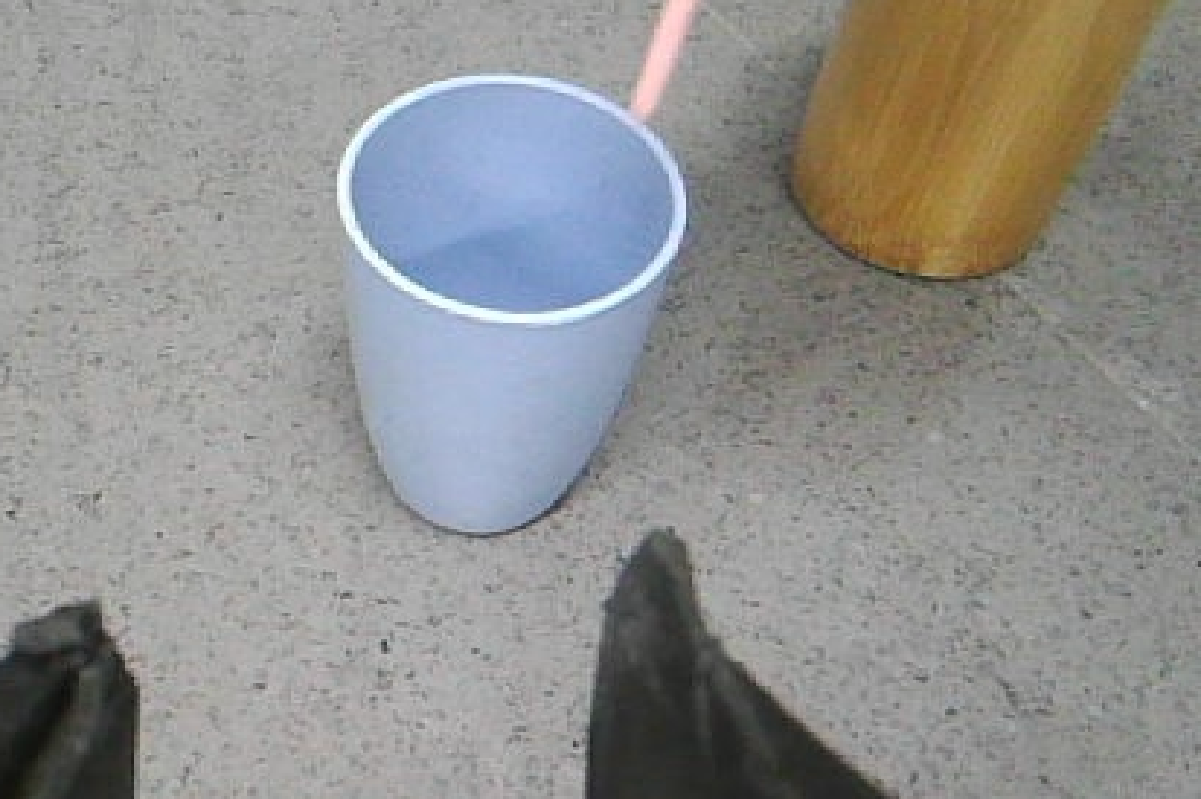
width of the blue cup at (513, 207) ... 69 millimetres.
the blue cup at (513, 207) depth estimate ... 367 millimetres.
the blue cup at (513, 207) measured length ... 112 millimetres.
